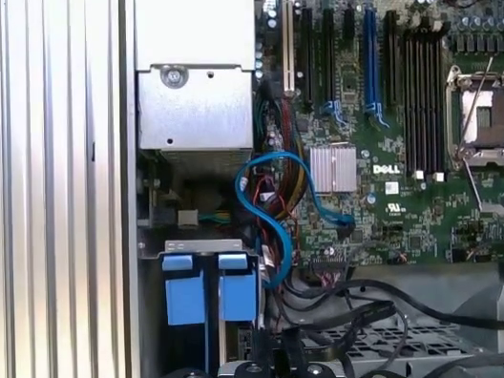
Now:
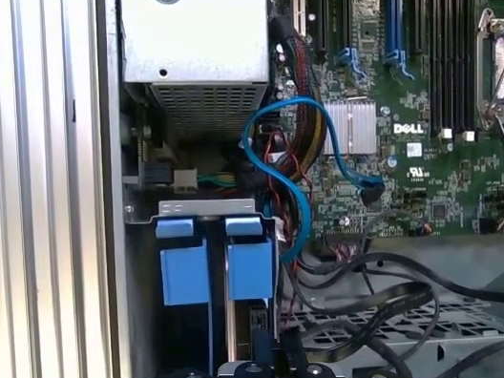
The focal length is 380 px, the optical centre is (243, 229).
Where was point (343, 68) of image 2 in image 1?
[327, 117]
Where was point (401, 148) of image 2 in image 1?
[380, 186]
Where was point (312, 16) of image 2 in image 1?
[300, 74]
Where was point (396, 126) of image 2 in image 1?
[375, 167]
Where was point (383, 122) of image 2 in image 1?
[363, 164]
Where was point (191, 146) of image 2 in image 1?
[194, 185]
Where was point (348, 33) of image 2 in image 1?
[332, 88]
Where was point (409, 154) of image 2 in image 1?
[387, 191]
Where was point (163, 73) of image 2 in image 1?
[170, 141]
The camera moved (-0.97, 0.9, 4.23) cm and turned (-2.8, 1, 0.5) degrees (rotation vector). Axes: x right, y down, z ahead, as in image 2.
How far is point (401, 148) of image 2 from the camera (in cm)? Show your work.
Same point in image 1: (380, 186)
Lens distortion: small
Corrected for the turn = (380, 186) rotated by (2.8, -1, -0.5) degrees = (373, 166)
Disparity in x = 373 - 401 = -28 px
Pixels from centre = 373 - 243 = 130 px
Depth = (focal length × move right - pixels from centre × move ahead) / disparity = (380 × (-0.97) - 130 × 4.23) / (-28) = (-368.6 - 549.9) / (-28) = -918.5 / (-28) = 32.8 cm
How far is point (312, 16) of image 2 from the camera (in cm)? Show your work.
Same point in image 1: (300, 74)
Lens distortion: small
Corrected for the turn = (300, 74) rotated by (2.8, -1, -0.5) degrees = (293, 52)
Disparity in y = 52 - 16 = 36 px
Pixels from centre = 52 - 229 = -177 px
Depth = (focal length × move down - pixels from centre × move ahead) / disparity = (380 × 0.9 - (-177) × 4.23) / 36 = (342 - (-748.71)) / 36 = 1090.71 / 36 = 30.3 cm
